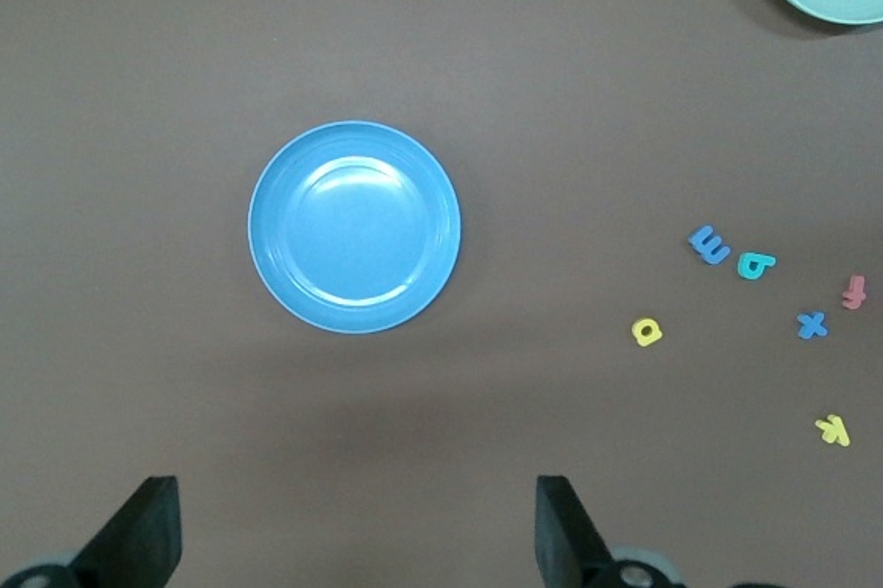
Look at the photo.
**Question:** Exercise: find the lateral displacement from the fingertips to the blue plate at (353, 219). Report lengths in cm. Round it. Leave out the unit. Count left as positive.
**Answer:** +3

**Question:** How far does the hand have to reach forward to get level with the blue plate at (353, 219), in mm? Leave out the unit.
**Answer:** 424

